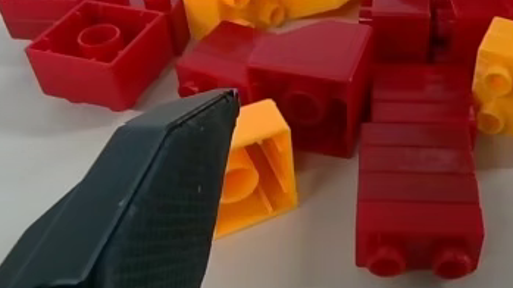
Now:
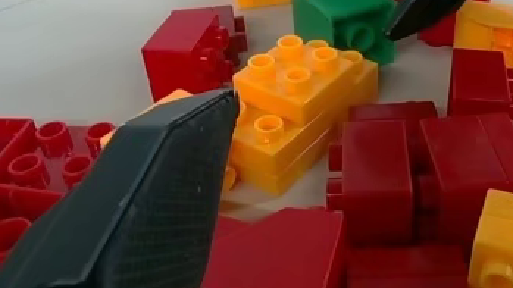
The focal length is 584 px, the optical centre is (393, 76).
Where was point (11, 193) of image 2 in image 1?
[100, 8]
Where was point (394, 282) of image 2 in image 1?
[411, 84]
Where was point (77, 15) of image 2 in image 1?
out of view
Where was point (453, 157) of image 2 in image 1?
out of view
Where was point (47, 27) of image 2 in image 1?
out of view
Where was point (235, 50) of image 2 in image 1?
out of view
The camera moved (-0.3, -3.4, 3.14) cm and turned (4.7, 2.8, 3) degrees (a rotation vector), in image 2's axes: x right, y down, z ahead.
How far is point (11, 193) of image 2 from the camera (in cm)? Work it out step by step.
In image 1: (100, 8)
Lens distortion: too large to triangulate
Estimated depth ≈ 15.5 cm
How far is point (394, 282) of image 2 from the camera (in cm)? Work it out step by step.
In image 1: (411, 84)
Lens distortion: small
With the camera's turn undone = (411, 84) rotated by (-4.7, -2.8, -3) degrees = (384, 132)
Disparity in y = 132 - 282 = -150 px
Pixels from centre = 132 - 76 = 56 px
Depth = (focal length * move down - pixels from centre * move ahead) / disparity = (584 * (-3.4) - 56 * 3.14) / (-150) = (-1985.6 - 175.84) / (-150) = -2161.44 / (-150) = 14.4 cm
